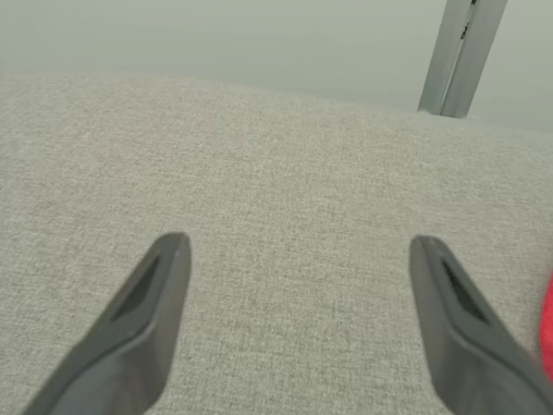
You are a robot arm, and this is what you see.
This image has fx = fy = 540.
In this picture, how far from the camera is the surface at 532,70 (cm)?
Roughly 72.4 centimeters.
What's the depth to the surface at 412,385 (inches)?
Approximately 8.1 inches.
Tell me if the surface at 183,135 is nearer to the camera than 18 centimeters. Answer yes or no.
No
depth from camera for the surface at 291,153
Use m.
0.346 meters from the camera.
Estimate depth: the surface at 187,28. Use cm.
73.4 centimeters from the camera.
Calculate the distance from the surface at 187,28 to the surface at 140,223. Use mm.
Just about 528 millimeters.
